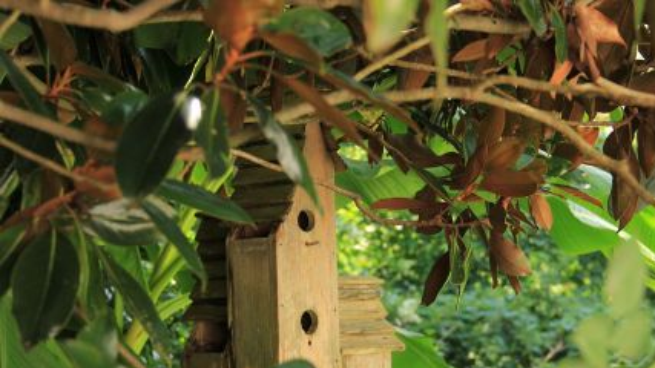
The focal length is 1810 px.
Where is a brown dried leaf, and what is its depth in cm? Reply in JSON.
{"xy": [324, 108], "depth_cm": 179.2}
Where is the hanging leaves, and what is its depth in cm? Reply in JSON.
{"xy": [45, 287], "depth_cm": 187.7}
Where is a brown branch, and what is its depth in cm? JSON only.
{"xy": [552, 123], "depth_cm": 227.1}
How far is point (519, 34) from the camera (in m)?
2.497
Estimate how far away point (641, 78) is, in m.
2.645
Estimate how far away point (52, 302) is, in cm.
187.9
